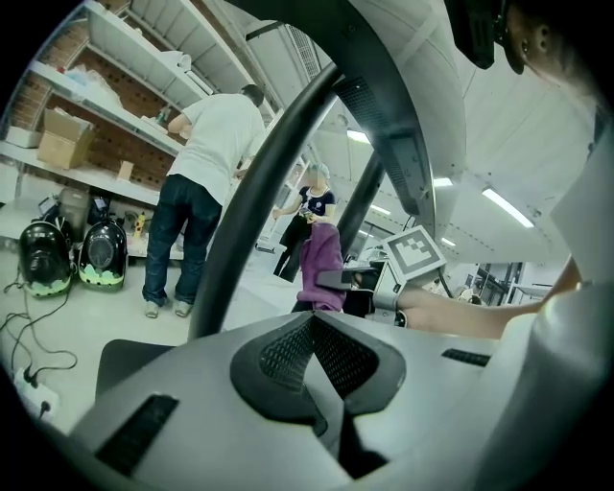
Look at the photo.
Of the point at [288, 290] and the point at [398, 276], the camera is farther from the point at [288, 290].
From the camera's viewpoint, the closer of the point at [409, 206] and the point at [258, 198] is the point at [258, 198].
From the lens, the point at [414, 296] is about 15.4 cm away.
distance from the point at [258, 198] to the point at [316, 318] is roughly 13.6 cm
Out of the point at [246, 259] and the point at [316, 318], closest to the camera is the point at [316, 318].
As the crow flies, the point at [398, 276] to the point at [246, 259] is 18.6 cm.
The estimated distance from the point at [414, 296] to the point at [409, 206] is 23.4 cm.
